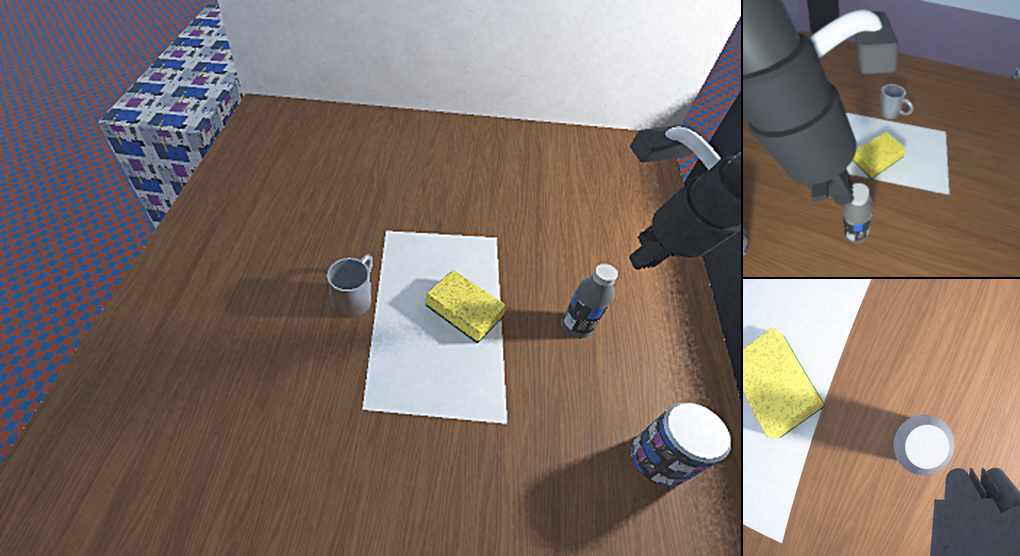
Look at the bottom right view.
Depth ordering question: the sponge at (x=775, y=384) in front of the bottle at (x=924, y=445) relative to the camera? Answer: No
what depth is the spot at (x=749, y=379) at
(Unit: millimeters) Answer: 329 millimeters
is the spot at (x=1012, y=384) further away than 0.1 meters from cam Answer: Yes
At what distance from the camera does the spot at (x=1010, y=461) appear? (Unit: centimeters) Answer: 32.9 centimeters
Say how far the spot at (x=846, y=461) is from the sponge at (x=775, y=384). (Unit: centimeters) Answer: 12.1 centimeters
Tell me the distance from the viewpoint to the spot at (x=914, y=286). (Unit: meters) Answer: 0.353 meters
